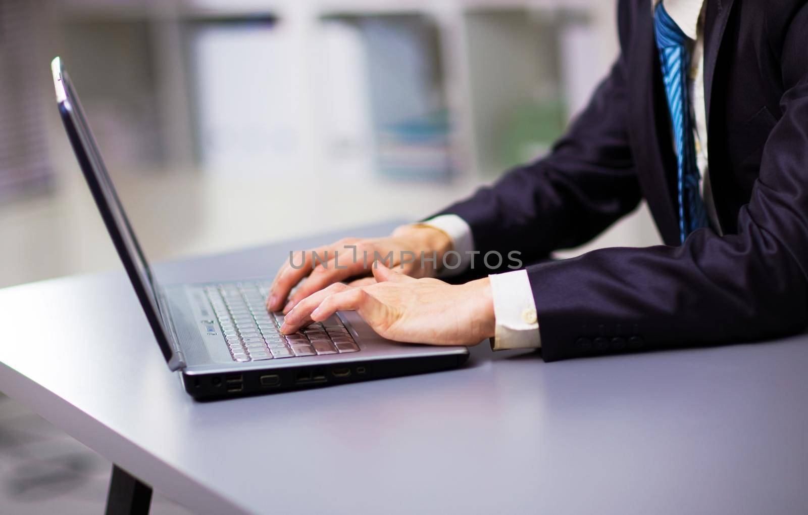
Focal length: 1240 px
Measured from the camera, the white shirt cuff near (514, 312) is thirty-nine inches away.
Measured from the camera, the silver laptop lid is thirty-five inches away.
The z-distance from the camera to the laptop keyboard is forty-one inches.
